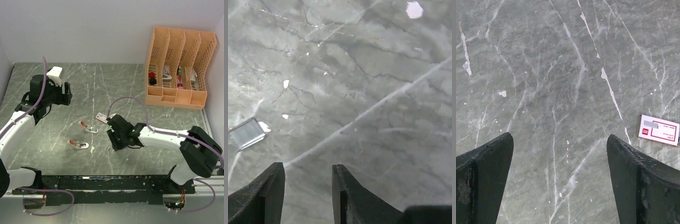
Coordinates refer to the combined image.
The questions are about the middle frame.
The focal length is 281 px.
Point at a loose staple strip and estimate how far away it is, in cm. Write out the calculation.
Position in the image: (247, 133)
Endpoints: (239, 123), (251, 144)
Span in the image = √((251 − 239)² + (144 − 123)²) = 24 px
Actual span ≈ 1.4 cm
Depth = focal length × actual span ÷ span in the image = 281 × 1.4 ÷ 24 = 16.4 cm
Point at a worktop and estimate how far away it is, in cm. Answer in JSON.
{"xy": [439, 79], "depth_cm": 13.2}
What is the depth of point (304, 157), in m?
0.159
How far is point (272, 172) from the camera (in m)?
0.127
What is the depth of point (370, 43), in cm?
13.0
